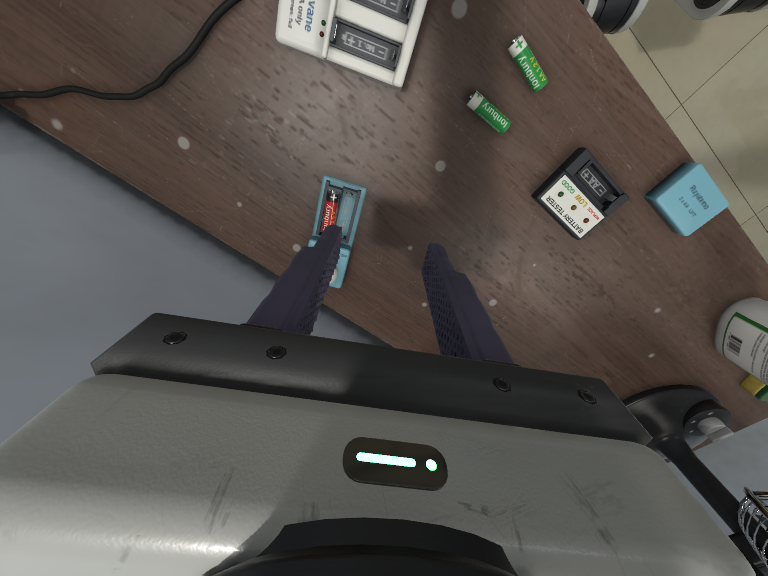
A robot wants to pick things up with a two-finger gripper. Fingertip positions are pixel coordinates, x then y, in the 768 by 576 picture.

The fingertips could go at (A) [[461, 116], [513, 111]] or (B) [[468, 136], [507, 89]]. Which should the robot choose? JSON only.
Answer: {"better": "B", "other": "slips"}

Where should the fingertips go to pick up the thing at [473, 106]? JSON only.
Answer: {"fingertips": [[474, 129], [499, 95]]}

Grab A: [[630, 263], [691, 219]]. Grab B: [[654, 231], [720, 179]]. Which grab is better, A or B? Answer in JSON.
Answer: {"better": "B", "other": "finger_hits_object"}

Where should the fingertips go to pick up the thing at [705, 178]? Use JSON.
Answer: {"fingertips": [[651, 223], [713, 173]]}

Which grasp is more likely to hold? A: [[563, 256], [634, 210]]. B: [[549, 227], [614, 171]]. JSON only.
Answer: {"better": "B", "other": "misses"}

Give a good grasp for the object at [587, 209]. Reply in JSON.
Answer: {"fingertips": [[539, 220], [613, 166]]}

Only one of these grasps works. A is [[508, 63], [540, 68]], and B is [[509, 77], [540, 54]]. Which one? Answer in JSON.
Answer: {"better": "B", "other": "too_narrow"}

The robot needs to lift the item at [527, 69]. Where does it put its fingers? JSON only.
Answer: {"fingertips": [[509, 81], [541, 49]]}

